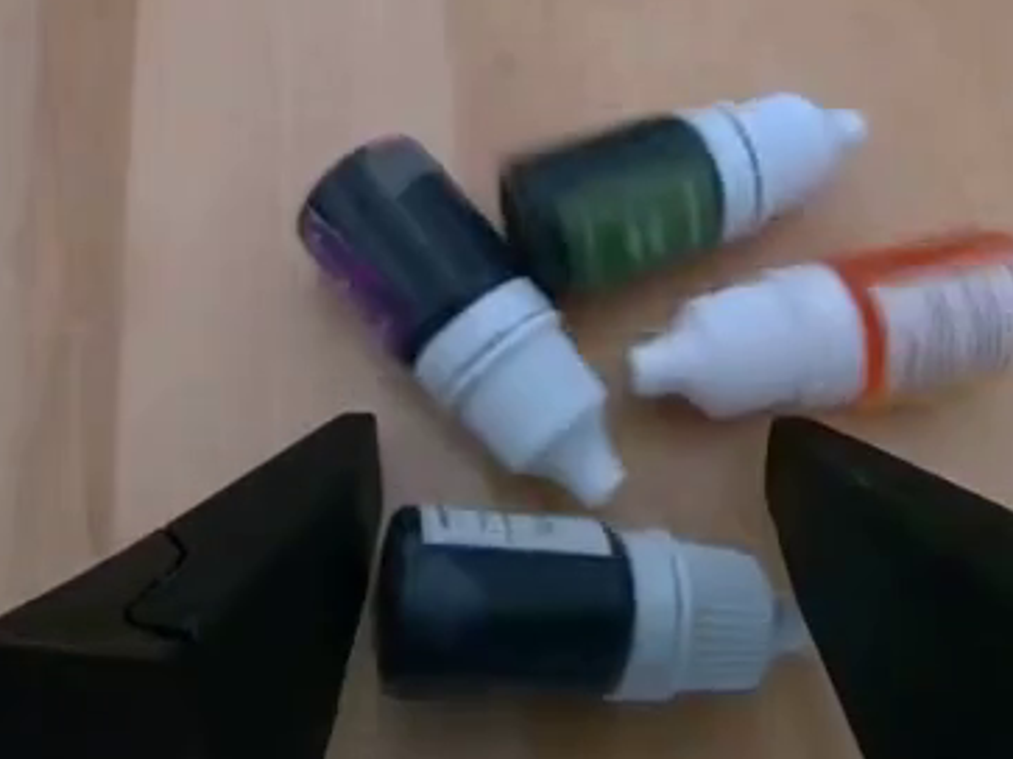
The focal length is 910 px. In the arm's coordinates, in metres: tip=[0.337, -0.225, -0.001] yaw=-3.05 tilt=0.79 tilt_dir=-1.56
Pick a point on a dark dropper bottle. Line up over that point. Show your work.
Dark dropper bottle: pixel (570, 609)
Where the gripper would land: (579, 464)
Gap right in the picture ≈ -0.004 m
Gap up in the picture ≈ -0.019 m
Picture right, in the arm's axes = (cos(yaw), sin(yaw)) = (cos(-3.05), sin(-3.05)) = (-0.996, -0.091)
Picture up, in the arm's axes = (-sin(yaw), cos(yaw)) = (0.091, -0.996)
Move = gap right × picture right + gap up × picture up = -0.004 × (-0.996, -0.091) + (-0.019) × (0.091, -0.996) = (0.002, 0.019) m
New position = tip + move = (0.337, -0.225) + (0.002, 0.019) = (0.339, -0.206) m
Distance to move = √(0.002² + 0.019²) = 0.019 m
Lined up already (within 0.02 m)? 0.019 < 0.02, so yes
